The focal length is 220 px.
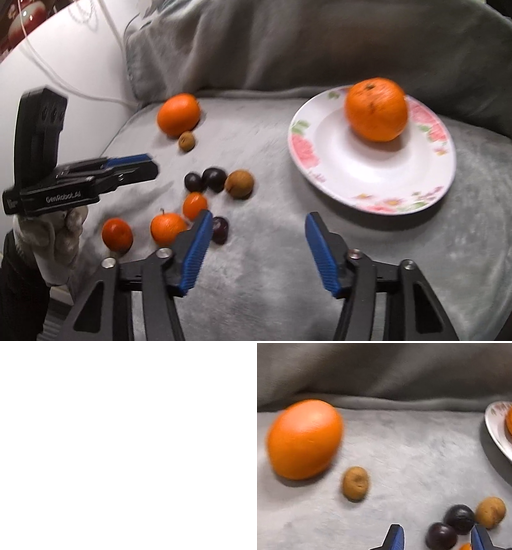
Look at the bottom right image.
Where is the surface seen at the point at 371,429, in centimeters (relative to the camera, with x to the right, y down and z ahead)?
(-1.5, -2.0, 24.7)

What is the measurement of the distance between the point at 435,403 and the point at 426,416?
1.33 inches

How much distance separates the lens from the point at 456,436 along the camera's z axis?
258 mm

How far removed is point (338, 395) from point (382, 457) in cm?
11.0

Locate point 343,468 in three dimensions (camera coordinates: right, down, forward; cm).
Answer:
(-3.9, 2.0, 20.4)

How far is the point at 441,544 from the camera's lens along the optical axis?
0.148 metres

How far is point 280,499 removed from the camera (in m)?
0.172

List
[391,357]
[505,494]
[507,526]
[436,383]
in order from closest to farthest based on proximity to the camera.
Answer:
[507,526] → [505,494] → [391,357] → [436,383]

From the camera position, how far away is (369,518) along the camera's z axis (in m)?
0.170

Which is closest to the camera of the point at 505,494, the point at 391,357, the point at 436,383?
the point at 505,494

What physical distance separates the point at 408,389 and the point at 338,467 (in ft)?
0.472

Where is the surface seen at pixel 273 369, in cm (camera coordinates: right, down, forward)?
(-12.9, -8.8, 21.2)

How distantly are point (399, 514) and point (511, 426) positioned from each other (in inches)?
7.72

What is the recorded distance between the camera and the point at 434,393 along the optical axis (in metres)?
0.293

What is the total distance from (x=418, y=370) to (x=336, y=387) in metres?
0.105

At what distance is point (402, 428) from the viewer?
0.255 m

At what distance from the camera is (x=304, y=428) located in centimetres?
16.6

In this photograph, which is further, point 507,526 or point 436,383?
point 436,383

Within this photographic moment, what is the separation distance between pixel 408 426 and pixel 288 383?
0.505 feet

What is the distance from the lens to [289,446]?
160mm

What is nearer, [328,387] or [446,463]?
[446,463]

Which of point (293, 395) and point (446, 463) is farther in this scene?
point (293, 395)

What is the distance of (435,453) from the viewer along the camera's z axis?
232 millimetres
